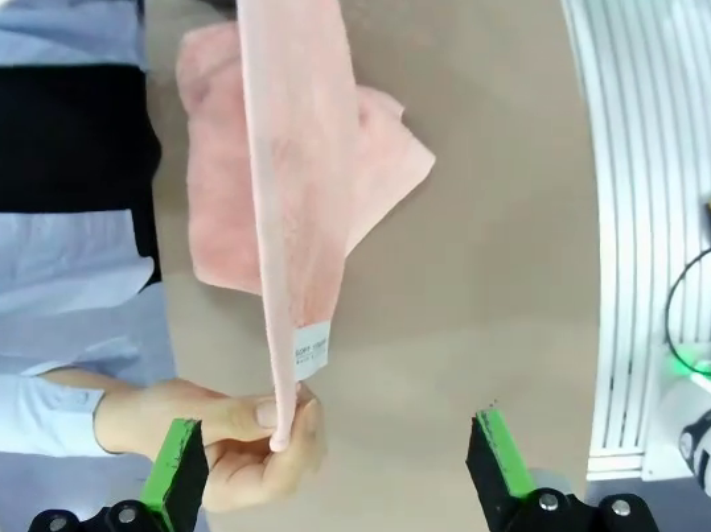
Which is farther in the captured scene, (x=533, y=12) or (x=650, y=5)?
(x=650, y=5)

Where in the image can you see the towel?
(295, 166)

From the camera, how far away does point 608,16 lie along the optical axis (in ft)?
1.98

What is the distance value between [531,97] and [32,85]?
596 mm

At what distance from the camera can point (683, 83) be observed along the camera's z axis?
1.930 ft

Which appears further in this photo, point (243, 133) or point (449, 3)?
point (243, 133)

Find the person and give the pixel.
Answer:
(237, 437)

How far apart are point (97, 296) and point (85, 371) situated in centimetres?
23.3

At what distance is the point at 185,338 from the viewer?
674 millimetres

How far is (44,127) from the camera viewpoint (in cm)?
47.6

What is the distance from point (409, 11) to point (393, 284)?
349 mm

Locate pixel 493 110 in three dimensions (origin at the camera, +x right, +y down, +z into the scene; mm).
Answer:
(165, -187, 538)

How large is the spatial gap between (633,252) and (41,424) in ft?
2.50

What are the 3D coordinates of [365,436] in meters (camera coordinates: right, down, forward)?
(0.014, 0.231, 0.623)

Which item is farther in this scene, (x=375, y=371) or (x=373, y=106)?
(x=375, y=371)

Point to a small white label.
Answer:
[311, 350]

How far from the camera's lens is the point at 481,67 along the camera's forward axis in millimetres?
534

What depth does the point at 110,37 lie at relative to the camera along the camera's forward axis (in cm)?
55.1

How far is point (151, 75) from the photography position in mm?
642

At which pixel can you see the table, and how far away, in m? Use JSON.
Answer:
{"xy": [501, 232], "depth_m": 0.552}

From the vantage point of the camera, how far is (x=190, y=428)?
0.406ft
